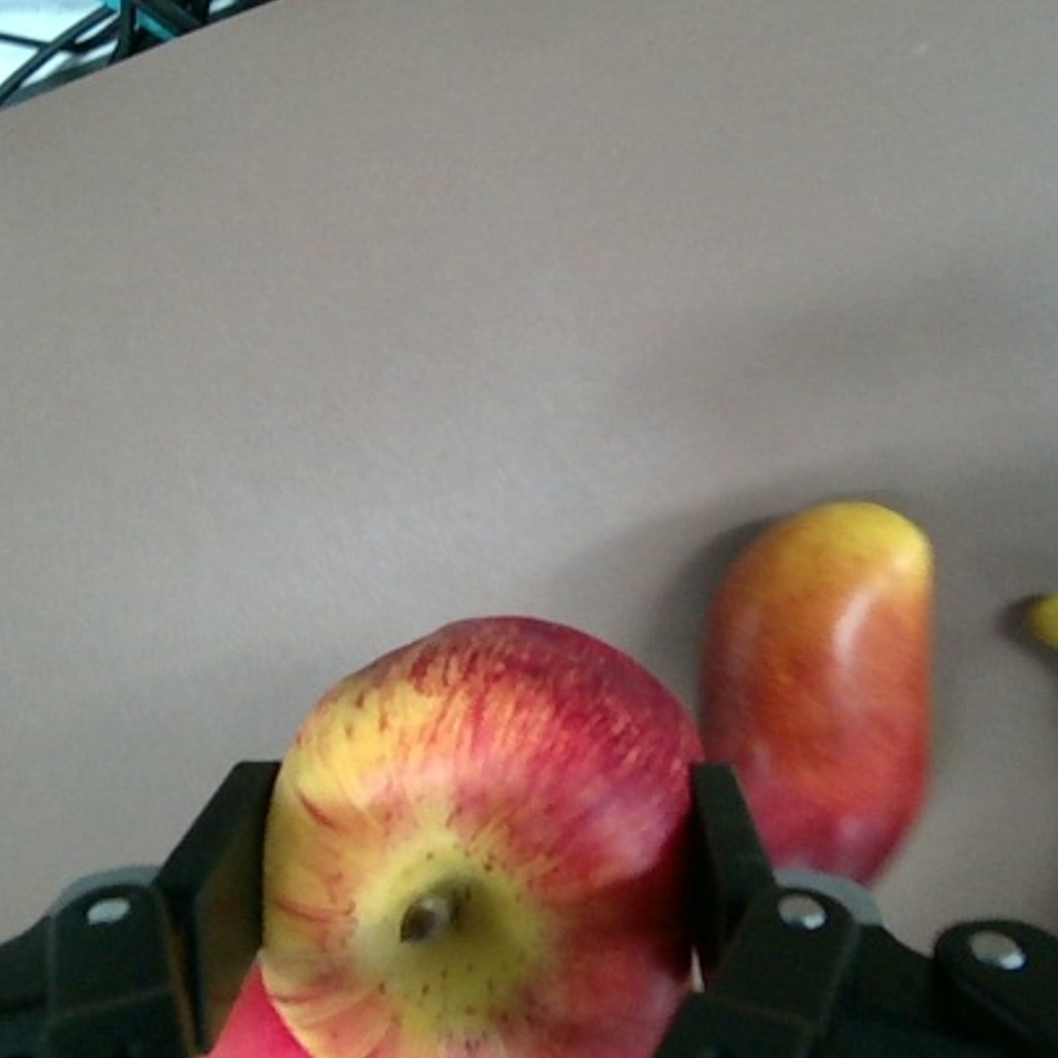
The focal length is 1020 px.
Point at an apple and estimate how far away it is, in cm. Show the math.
Pixel: (475, 841)
Edges: (265, 847), (684, 847)
Apparent size = 684 − 265 = 419 px
True size ≈ 5.7 cm
Distance from the camera = focal length × true size / apparent size = 1020 × 5.7 / 419 = 13.9 cm
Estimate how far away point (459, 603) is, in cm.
33.5
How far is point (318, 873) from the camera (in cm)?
13.2
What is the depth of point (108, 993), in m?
0.094
